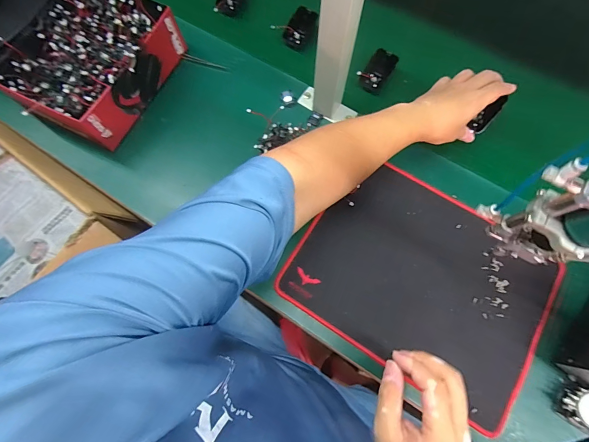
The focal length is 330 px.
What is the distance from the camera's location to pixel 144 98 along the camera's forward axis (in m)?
0.548

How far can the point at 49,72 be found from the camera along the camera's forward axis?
0.505m

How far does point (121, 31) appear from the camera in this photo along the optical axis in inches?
20.60

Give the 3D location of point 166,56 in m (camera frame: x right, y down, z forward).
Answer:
(-0.217, -0.279, 0.548)

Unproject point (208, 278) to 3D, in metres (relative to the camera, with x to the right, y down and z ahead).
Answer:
(-0.066, 0.043, 0.258)

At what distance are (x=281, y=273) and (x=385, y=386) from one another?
0.676ft

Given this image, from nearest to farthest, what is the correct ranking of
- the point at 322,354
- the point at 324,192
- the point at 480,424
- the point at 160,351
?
the point at 160,351
the point at 324,192
the point at 480,424
the point at 322,354

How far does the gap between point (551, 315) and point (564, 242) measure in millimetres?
289

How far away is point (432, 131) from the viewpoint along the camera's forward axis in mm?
443

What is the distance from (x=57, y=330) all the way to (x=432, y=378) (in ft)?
1.019

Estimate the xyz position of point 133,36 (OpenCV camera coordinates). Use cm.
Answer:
(-26.4, -30.3, 52.9)

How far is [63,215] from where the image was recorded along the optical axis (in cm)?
57.1

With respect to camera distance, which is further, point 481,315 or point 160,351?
point 481,315

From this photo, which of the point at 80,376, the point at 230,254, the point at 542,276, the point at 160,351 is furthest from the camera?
the point at 542,276

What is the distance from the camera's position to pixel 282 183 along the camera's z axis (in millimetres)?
328

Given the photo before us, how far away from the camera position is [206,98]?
574 millimetres

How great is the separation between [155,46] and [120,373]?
50.8cm

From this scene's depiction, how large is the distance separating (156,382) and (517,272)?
49.5 cm

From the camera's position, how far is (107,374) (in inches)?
7.13

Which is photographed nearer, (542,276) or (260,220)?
(260,220)

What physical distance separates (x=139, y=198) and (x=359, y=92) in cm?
42.1

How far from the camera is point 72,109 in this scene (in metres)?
0.491

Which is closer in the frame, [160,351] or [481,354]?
[160,351]
